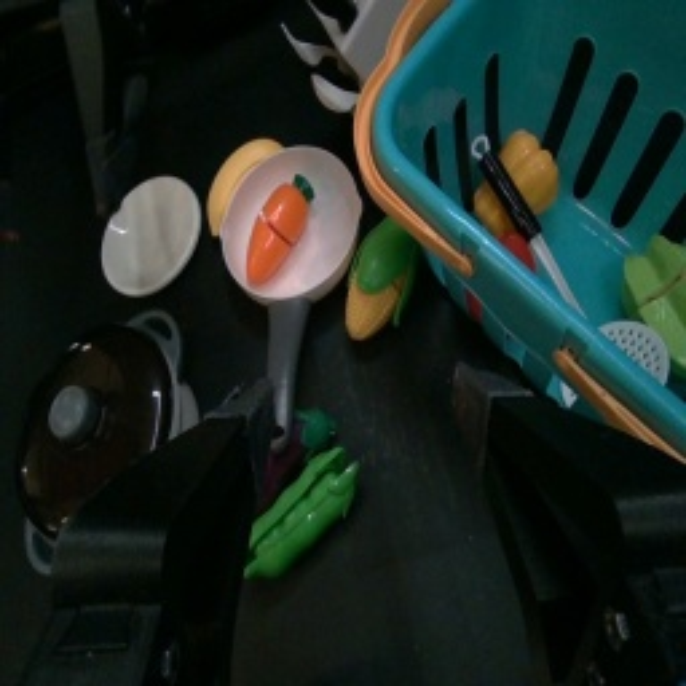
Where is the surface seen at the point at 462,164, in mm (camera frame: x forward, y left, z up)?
(316, -90, 101)

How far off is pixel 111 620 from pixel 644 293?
317 millimetres

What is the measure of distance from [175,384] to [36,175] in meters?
0.37

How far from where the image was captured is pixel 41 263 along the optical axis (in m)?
0.45

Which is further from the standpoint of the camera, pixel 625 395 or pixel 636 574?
pixel 625 395

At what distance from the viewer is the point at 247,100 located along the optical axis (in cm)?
46.7

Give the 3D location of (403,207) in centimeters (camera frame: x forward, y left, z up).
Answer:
(22.0, -3.2, 5.3)

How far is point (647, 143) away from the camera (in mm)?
276

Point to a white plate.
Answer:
(151, 237)

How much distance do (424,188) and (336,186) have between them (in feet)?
0.54

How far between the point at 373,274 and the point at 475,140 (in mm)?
108

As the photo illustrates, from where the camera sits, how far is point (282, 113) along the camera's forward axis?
17.60 inches

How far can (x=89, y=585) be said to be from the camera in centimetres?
7.0

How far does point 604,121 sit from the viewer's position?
291mm

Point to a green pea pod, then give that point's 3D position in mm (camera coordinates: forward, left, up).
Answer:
[301,497], at (282, 27, -77)

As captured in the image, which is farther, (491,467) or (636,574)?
(491,467)

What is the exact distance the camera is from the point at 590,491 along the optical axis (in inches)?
3.02

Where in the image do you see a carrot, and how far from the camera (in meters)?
[280, 215], 0.352 meters

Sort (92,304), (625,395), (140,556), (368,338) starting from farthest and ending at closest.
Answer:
(92,304) > (368,338) > (625,395) > (140,556)

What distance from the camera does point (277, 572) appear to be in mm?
273
